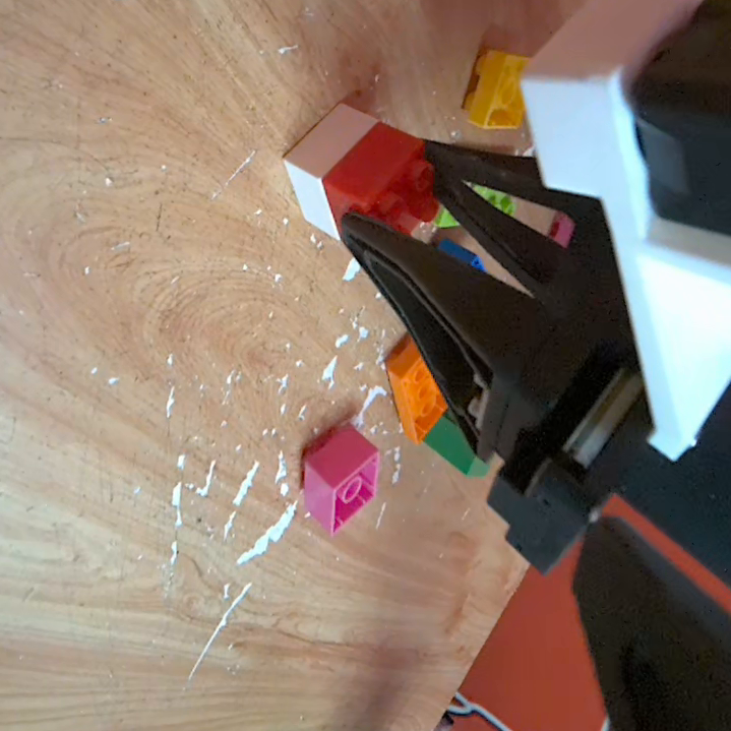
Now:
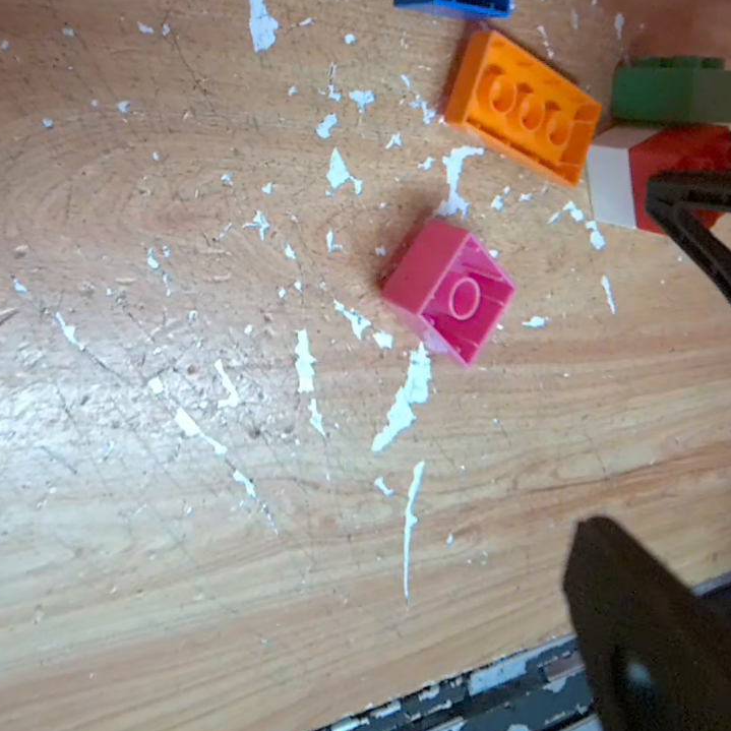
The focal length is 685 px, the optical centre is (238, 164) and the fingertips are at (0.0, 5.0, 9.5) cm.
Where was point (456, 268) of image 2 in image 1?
[362, 469]
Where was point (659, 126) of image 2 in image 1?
[464, 430]
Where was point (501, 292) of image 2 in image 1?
[366, 495]
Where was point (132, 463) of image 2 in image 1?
[138, 508]
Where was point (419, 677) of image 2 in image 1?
out of view
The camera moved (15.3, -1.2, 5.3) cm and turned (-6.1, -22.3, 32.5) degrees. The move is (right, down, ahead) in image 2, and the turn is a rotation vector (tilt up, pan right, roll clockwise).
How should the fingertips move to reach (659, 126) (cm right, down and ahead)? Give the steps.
Match in image 1: (464, 430)
Lens distortion: small
Corrected for the turn = (464, 430) rotated by (6.1, 22.3, -32.5) degrees = (927, 126)
Shift in x = 927 - 659 = 268 px
Pixels from centre = 927 - 238 = 689 px
Depth = (focal length * move right - pixels from centre * move ahead) / shift = (685 * 15.3 - 689 * 5.3) / 268 = (10480.5 - 3651.7) / 268 = 6828.8 / 268 = 25.5 cm
Right of the camera = (x - centre x) * depth / focal length = (659 - 238) * 25.5 / 685 = 15.7 cm
Down from the camera = (y - centre y) * depth / focal length = (126 - 164) * 25.5 / 685 = -1.4 cm
From the fingertips = (right, down, depth) - fingertips = (15.7, -1.4, 25.5) - (0.0, 5.0, 9.5) = (15.7, -6.4, 16.0) cm
Would the fingertips close on that exact spot? no
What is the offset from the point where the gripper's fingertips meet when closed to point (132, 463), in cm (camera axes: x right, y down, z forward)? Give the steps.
Match in image 1: (138, 508)
Lens distortion: small
Corrected for the turn = (138, 508) rotated by (6.1, 22.3, -32.5) degrees = (582, 369)
Shift in x = 582 - 132 = 450 px
Pixels from centre = 582 - 238 = 344 px
Depth = (focal length * move right - pixels from centre * move ahead) / shift = (685 * 15.3 - 344 * 5.3) / 450 = (10480.5 - 1823.2) / 450 = 8657.3 / 450 = 19.2 cm
Right of the camera ≈ -3.0 cm
Down from the camera ≈ 7.9 cm
From the fingertips = (right, down, depth) - fingertips = (-3.0, 7.9, 19.2) - (0.0, 5.0, 9.5) = (-3.0, 2.9, 9.7) cm
Would the fingertips close on that exact spot? no
